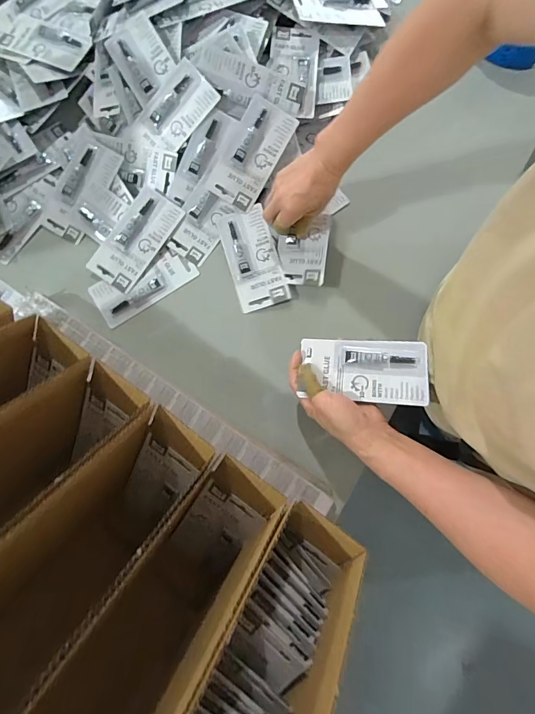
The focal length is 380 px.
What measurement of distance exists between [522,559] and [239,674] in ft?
0.839

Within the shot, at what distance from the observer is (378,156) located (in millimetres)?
586

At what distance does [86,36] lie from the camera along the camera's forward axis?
1.871 ft

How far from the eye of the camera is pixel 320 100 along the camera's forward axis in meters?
0.564

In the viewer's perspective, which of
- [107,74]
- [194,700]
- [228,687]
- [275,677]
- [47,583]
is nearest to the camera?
[194,700]

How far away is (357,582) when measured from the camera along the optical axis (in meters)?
0.395

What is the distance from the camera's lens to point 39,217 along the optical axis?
58.4cm

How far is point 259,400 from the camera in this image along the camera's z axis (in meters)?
0.571

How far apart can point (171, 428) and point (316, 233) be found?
0.345 metres

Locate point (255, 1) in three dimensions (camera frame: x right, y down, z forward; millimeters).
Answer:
(-19, -563, 526)

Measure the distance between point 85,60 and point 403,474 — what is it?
0.781 m

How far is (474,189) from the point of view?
0.576 meters

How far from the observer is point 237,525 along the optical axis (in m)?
0.474

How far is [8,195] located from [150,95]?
275 millimetres

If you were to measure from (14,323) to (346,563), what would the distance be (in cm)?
44.5

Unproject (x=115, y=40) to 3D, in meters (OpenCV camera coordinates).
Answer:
(-0.231, -0.484, 0.516)

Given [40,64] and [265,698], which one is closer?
[265,698]

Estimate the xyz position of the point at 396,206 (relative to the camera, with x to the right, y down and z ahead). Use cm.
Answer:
(21.0, -25.4, 59.0)

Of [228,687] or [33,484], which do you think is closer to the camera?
[228,687]

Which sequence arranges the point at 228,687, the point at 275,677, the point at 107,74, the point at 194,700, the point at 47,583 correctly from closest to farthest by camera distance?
the point at 194,700, the point at 228,687, the point at 275,677, the point at 47,583, the point at 107,74

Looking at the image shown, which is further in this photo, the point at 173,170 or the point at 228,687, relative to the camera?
the point at 173,170

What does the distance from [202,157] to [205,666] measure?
1.913ft

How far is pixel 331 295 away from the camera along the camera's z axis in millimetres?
577
